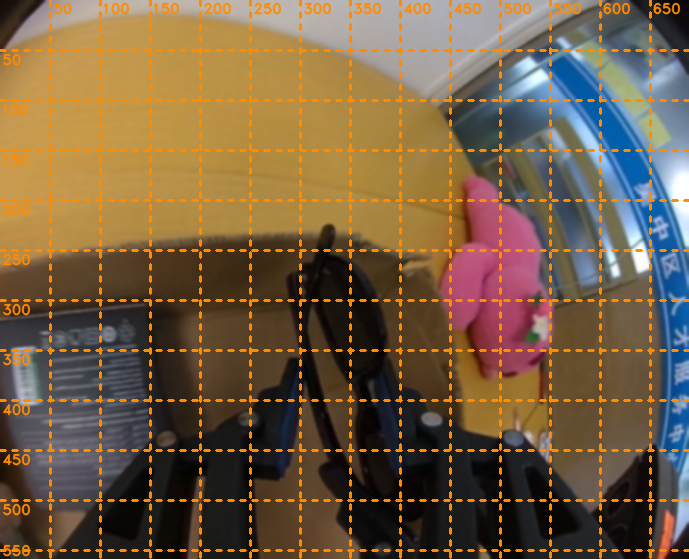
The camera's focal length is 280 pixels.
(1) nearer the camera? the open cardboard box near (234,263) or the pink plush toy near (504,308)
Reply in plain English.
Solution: The open cardboard box.
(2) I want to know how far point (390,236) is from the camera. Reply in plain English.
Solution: I'd estimate 30.3 cm.
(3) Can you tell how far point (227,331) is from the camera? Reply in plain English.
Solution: Around 16.5 cm.
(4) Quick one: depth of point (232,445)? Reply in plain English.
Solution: I'd say 5.9 cm.
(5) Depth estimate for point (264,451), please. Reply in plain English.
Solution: Roughly 6.3 cm from the viewpoint.
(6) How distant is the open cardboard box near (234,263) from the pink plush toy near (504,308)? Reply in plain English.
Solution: Roughly 27.8 cm in a straight line.
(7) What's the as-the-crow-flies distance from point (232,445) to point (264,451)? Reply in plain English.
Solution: Roughly 0.9 cm in a straight line.
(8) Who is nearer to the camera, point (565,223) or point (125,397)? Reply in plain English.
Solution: It looks like point (125,397) is nearer.
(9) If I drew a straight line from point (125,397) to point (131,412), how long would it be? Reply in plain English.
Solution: Approximately 0.8 cm.
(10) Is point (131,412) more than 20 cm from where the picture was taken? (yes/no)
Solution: no
